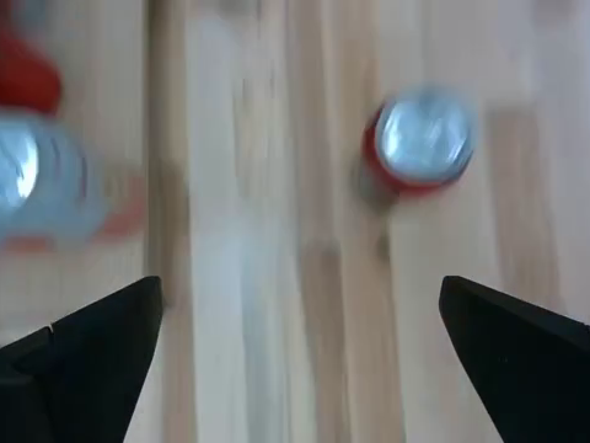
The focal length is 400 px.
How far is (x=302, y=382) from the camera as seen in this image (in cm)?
34.2

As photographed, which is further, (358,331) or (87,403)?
(358,331)

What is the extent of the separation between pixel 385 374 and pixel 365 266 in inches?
3.68

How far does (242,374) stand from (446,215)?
225 millimetres

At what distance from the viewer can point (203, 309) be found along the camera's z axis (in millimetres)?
348

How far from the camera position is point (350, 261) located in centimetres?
34.9

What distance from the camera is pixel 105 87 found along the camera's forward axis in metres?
0.35

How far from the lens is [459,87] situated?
35.4 cm

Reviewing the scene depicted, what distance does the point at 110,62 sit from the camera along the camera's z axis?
1.145ft

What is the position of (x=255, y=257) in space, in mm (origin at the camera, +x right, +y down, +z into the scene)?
(-36, 32, 347)

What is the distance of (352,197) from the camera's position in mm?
349

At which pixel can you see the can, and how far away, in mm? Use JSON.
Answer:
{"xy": [424, 139], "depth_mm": 270}

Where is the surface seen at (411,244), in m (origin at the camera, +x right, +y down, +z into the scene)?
(0.100, 0.020, 0.352)

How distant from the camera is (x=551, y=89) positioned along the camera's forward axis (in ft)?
1.16

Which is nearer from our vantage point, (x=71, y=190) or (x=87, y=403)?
(x=87, y=403)

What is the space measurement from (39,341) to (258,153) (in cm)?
29.6

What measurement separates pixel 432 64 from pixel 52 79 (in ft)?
1.07

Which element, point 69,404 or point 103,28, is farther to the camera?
point 103,28
